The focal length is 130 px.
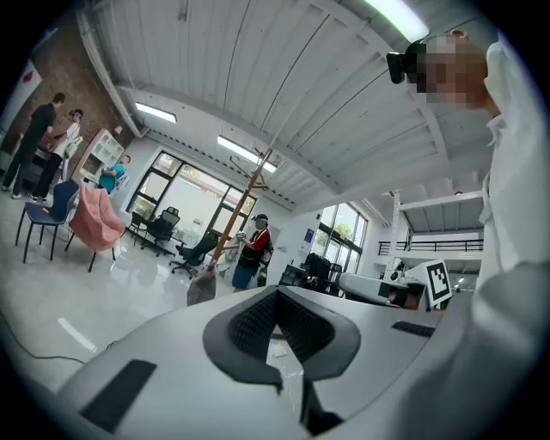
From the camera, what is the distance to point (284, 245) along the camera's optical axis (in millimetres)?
4089

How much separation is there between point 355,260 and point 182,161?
829.8 cm

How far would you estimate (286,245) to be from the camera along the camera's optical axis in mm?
4118

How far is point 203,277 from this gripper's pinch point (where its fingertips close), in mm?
617

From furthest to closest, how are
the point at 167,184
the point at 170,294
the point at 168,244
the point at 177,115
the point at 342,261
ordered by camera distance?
the point at 342,261 > the point at 167,184 > the point at 168,244 > the point at 177,115 > the point at 170,294

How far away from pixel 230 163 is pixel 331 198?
2.80 meters

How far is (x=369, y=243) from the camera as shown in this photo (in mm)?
5942

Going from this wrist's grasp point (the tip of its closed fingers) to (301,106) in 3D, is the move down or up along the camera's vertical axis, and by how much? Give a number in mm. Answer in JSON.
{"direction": "up", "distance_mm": 1541}

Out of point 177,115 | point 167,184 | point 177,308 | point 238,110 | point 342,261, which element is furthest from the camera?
point 342,261

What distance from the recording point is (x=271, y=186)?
379.2 centimetres

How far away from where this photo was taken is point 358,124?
1.25 metres

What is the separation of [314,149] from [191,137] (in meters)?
3.08

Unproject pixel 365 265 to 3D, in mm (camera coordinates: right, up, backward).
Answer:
(4594, -2287, -5632)

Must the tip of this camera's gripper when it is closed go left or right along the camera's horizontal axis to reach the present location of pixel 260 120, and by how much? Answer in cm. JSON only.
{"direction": "left", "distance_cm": 23.8}

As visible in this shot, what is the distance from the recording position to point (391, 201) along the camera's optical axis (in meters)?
5.00

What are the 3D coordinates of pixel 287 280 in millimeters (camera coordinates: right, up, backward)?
(396, -1919, -3949)

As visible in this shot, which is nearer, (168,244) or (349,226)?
(168,244)

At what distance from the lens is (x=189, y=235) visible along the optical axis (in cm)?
286.1

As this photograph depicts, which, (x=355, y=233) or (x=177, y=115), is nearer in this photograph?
(x=177, y=115)

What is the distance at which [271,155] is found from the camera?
2507 mm

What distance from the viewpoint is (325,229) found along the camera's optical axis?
5048mm

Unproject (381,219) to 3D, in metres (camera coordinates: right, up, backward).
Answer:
(6.039, 0.084, -6.212)

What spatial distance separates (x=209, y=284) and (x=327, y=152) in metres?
2.30

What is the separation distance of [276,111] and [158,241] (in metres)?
3.74

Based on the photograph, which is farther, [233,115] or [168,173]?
[168,173]

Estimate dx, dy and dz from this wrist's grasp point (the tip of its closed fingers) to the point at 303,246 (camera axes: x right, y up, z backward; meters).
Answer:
(0.975, -0.814, -4.246)

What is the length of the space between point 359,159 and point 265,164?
1.59 meters
